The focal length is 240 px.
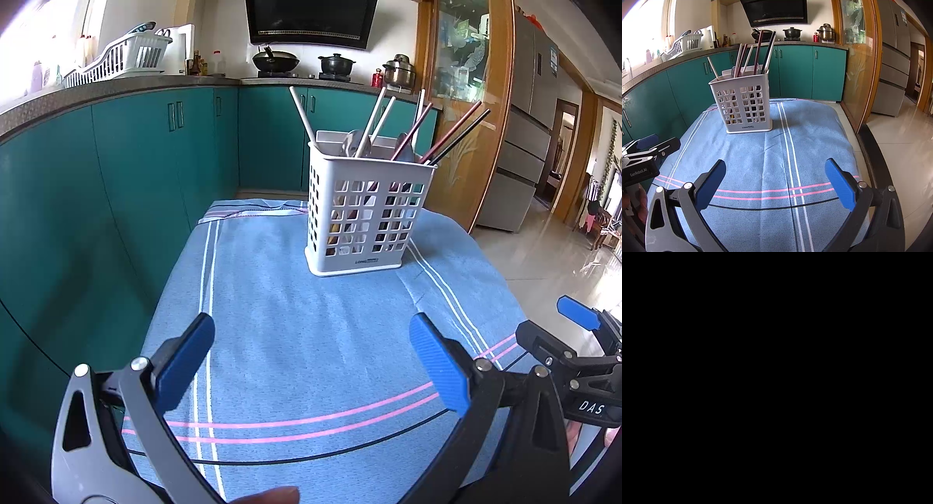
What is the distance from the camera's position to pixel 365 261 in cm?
31.6

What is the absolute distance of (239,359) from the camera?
0.207m

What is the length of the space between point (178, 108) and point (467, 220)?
138.6cm

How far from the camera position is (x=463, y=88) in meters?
0.960

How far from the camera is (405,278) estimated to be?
315mm

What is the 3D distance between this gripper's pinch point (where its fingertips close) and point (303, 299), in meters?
0.152

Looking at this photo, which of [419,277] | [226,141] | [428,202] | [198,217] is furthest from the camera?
[428,202]

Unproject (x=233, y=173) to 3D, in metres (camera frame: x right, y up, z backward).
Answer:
(-0.487, 0.457, -1.403)

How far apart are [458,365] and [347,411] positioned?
5.96 inches

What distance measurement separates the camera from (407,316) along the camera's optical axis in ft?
0.869

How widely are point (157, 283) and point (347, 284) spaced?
673 millimetres

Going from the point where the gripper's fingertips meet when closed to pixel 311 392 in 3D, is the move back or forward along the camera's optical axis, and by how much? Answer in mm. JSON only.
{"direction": "forward", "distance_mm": 57}

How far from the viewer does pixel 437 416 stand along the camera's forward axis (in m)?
0.161

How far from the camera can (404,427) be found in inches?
6.19

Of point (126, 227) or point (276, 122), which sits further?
point (276, 122)

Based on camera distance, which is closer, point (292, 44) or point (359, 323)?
point (359, 323)

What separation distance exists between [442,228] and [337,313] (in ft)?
0.995

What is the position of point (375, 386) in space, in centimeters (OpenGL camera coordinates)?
(6.2, -13.4, -19.5)

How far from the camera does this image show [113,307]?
44.3 cm

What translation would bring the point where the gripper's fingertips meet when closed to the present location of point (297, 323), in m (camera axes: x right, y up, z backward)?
(-0.016, -0.049, -0.122)

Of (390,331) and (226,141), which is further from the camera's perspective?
(226,141)

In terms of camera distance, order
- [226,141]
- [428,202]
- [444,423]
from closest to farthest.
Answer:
1. [444,423]
2. [226,141]
3. [428,202]

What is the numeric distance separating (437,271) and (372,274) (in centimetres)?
11.1

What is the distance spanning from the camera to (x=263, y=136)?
1373 millimetres

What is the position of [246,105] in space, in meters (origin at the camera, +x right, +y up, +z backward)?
(-0.396, 0.865, -1.247)

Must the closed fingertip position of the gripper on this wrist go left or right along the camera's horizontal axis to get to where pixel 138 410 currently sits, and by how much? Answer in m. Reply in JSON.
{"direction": "left", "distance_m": 0.048}

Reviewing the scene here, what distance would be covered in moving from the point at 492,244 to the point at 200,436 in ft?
6.192
